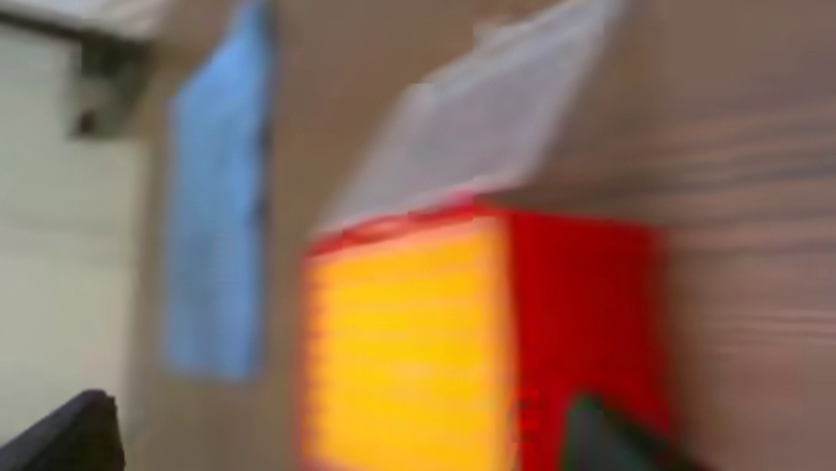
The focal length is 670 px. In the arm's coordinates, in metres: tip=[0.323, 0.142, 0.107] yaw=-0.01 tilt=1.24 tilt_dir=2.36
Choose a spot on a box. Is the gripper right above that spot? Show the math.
Box: pixel (476, 374)
Going straight down, the gripper lands at: (834, 412)
Gap right in the image ≈ -0.051 m
Gap up in the image ≈ 0.006 m
Image right, in the arm's axes = (cos(yaw), sin(yaw)) = (cos(-0.01), sin(-0.01)) = (1.000, -0.010)
Image up, in the arm's axes = (-sin(yaw), cos(yaw)) = (0.010, 1.000)
Move = gap right · image right + gap up · image up = -0.051 · (1.000, -0.010) + 0.006 · (0.010, 1.000) = (-0.051, 0.007) m
New position = tip + move = (0.323, 0.142) + (-0.051, 0.007) = (0.272, 0.149) m
Distance to move = √((-0.051)² + 0.007²) = 0.051 m
Lined up (within 0.02 m)? 0.051 ≥ 0.02, so no
